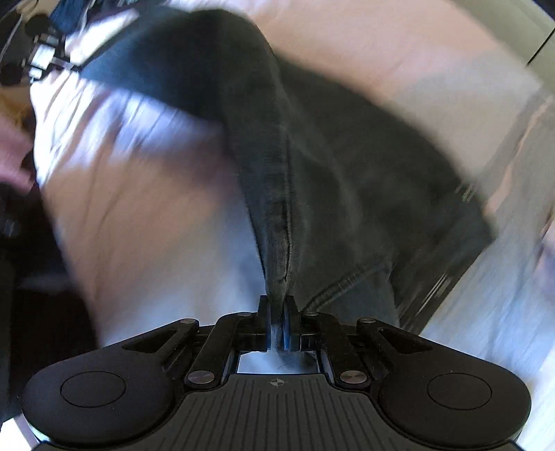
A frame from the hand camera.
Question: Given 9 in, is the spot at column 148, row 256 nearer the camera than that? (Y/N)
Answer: N

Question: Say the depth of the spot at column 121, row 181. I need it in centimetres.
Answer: around 35.6 cm

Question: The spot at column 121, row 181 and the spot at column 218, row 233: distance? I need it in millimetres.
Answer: around 191 mm

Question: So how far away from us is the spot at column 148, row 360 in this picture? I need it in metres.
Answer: around 0.061 m

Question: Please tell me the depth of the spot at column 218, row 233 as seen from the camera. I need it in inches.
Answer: around 13.4 in

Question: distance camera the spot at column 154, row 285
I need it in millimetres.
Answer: around 328 mm

